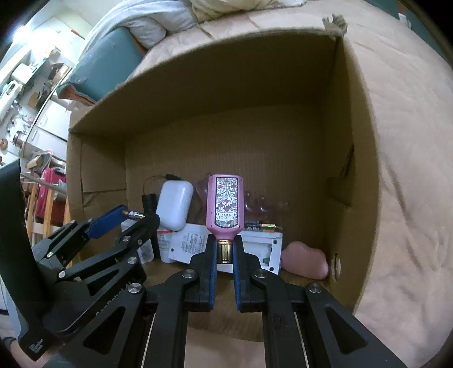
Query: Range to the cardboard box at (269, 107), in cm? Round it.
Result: 16cm or so.
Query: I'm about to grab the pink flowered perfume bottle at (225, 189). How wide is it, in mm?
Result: Probably around 24mm.
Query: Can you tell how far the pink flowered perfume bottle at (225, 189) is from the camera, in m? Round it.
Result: Close to 0.12m.
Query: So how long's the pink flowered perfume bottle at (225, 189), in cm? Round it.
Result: My estimate is 6cm.
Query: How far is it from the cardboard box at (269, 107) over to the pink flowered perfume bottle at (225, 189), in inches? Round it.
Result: It comes to 4in.
